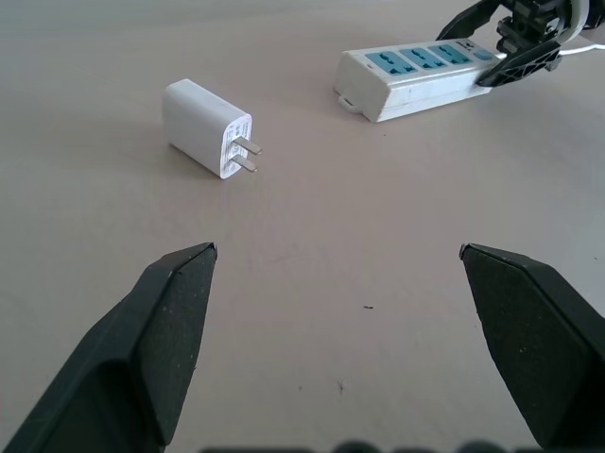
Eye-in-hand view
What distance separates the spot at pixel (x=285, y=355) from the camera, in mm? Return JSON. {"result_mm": 166}
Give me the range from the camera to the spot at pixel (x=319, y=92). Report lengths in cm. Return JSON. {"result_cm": 32.3}
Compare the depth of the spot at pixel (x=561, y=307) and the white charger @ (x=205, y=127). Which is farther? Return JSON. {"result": "white charger @ (x=205, y=127)"}
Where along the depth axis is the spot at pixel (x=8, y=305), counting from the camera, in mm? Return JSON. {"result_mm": 155}
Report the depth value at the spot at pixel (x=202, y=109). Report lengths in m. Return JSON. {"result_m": 0.201}
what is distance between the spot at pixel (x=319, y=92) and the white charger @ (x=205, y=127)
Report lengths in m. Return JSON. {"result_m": 0.151}
